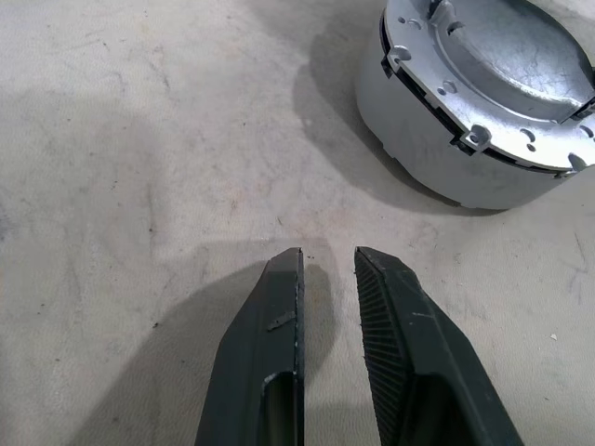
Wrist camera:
1. the depth at the point at <179, 427>?
8.5 cm.
2. Please tell me the depth of the point at <474, 94> as seen from the camera.
11.3 cm from the camera.
3. Is the point at <468, 225> less than 7.5 cm away from where the picture was taken? Answer yes or no.
No.
4. I'd like the distance from the camera to the point at <127, 34>.
Close to 13.8 cm.
5. In this image, which is closer: the point at <173, 284> or the point at <525, 211>?
Closer: the point at <173, 284>
6. What's the depth to the point at <232, 283>?
Roughly 10.4 cm.
